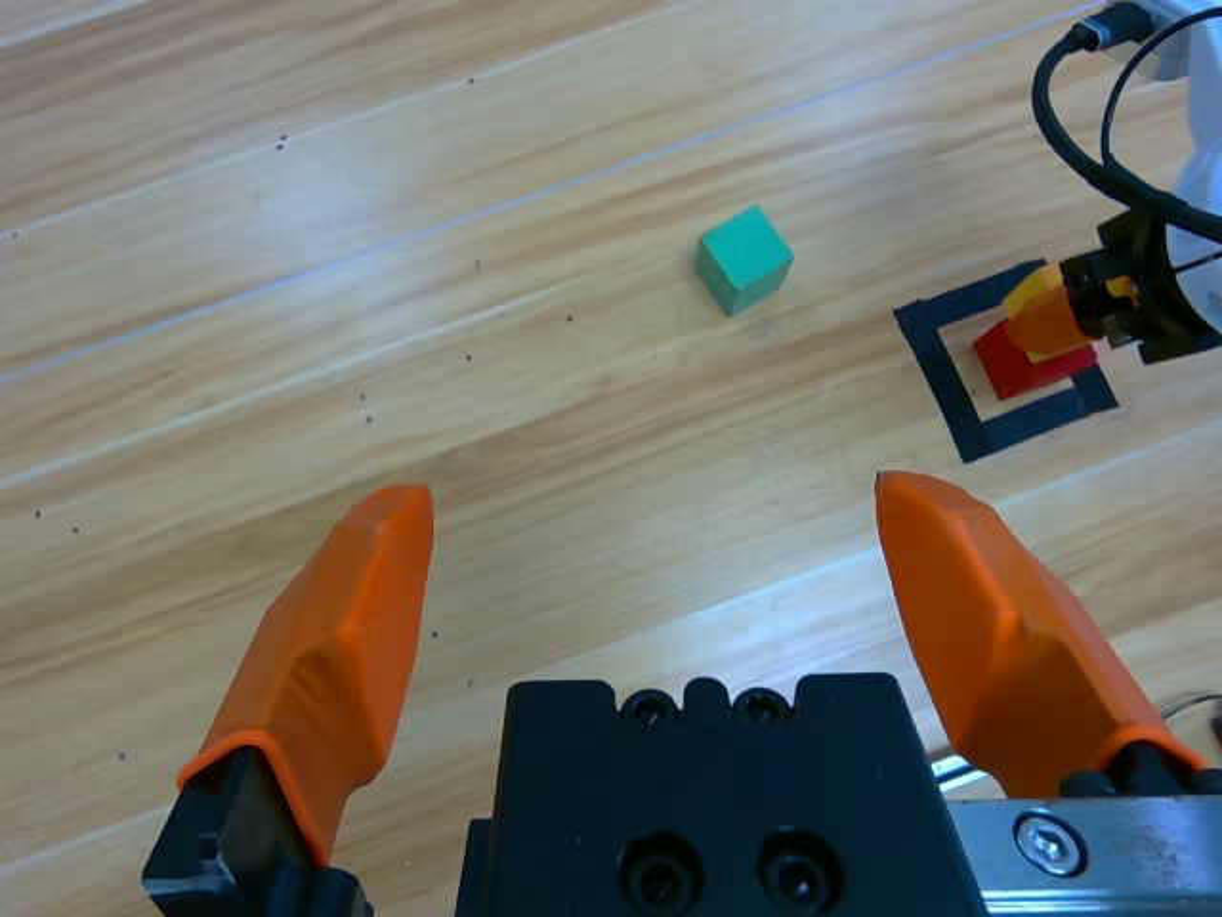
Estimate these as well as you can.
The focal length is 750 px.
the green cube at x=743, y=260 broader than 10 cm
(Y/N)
N.
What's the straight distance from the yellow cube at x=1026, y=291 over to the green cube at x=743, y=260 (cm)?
roughly 14.6 cm
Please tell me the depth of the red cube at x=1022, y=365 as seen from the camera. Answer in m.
Roughly 0.413 m from the viewpoint.
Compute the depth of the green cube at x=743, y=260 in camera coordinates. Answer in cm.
42.7 cm, roughly.
